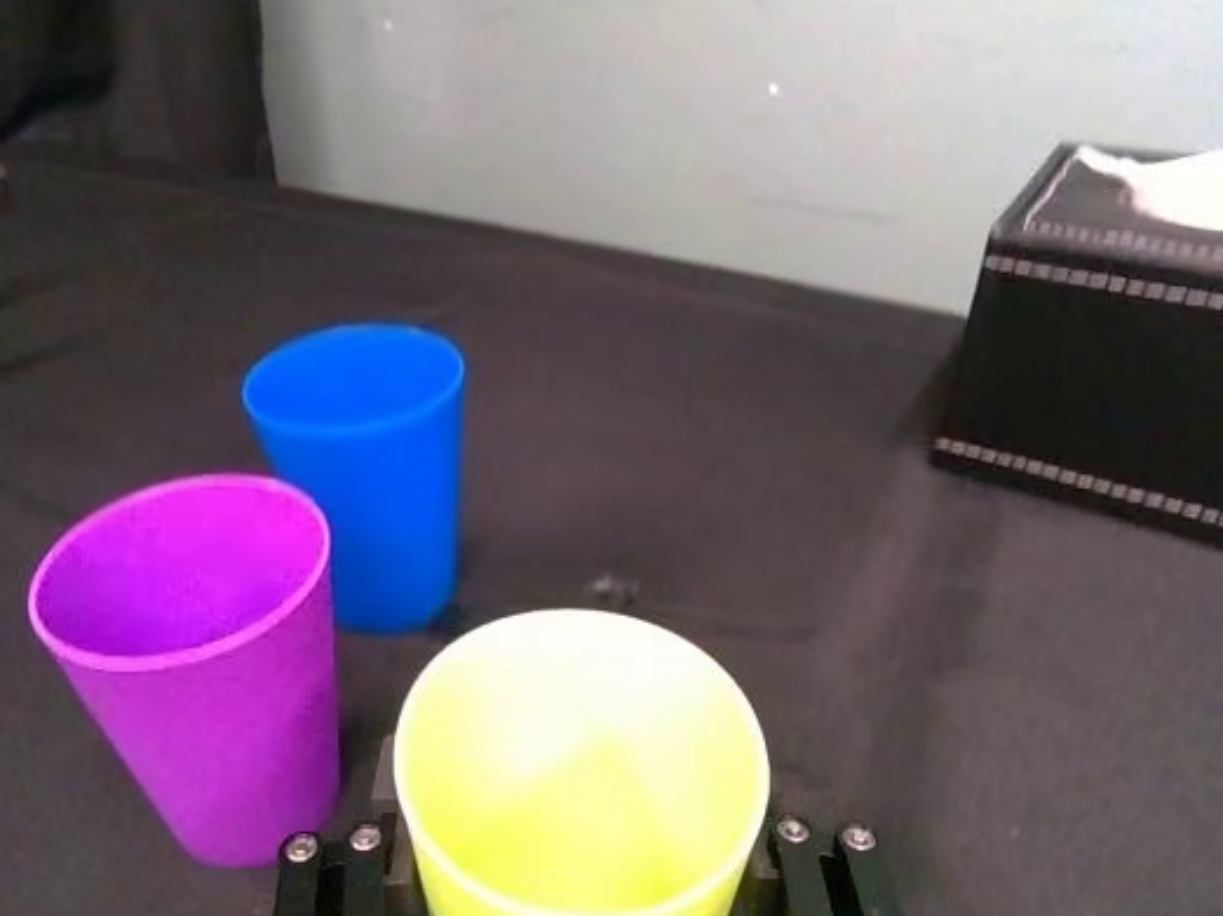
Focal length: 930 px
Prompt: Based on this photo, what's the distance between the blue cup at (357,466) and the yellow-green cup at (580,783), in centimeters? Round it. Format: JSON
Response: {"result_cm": 11}

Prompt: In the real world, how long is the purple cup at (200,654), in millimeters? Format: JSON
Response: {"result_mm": 91}

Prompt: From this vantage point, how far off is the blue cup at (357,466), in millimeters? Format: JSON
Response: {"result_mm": 248}

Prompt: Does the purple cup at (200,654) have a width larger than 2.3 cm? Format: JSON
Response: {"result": true}

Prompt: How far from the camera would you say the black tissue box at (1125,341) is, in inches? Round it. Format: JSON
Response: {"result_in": 12}

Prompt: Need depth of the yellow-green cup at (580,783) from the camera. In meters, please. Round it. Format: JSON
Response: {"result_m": 0.18}

